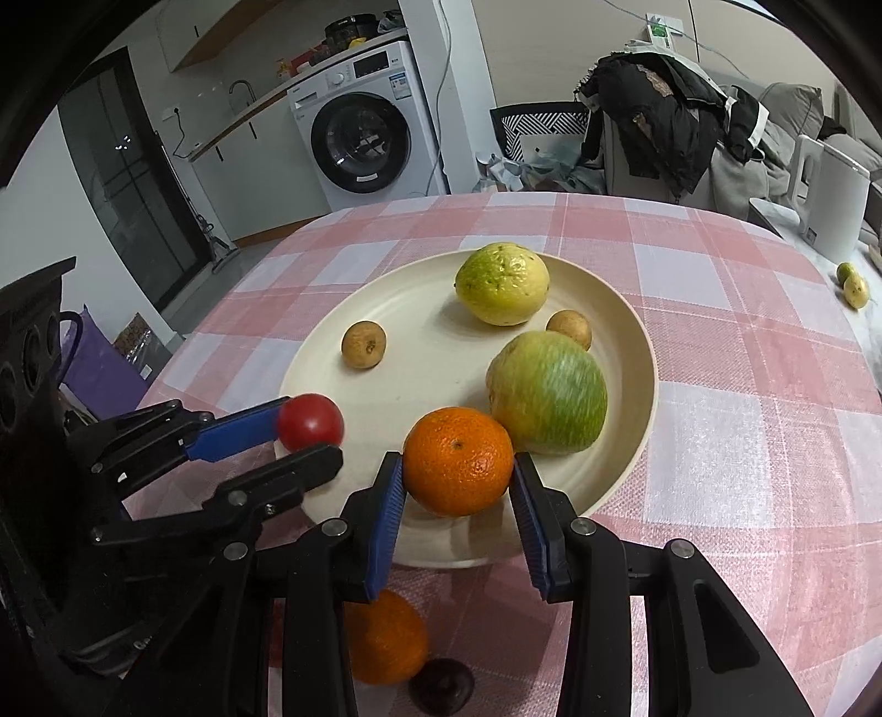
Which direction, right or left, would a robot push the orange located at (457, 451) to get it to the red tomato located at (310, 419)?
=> left
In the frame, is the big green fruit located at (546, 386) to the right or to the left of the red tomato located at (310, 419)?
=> right
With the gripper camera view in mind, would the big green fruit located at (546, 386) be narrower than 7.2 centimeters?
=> yes
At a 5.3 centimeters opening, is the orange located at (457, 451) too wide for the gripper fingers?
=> no
